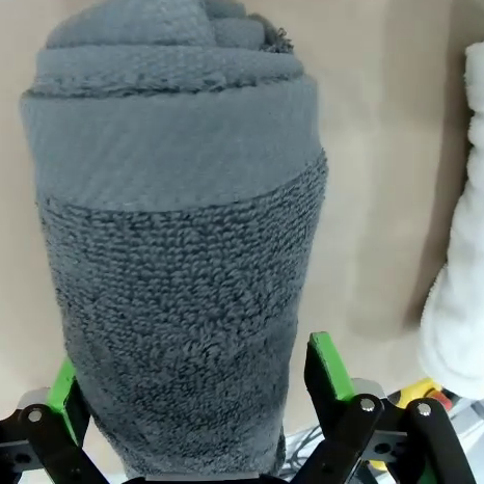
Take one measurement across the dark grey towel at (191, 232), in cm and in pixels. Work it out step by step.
Real size ≈ 6.5 cm
Edges: (48, 253), (319, 215)
Size in the image = √((319 − 48)² + (253 − 215)²) = 274 px
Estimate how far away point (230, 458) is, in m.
0.107
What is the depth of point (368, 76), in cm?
14.6
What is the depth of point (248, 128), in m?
0.066
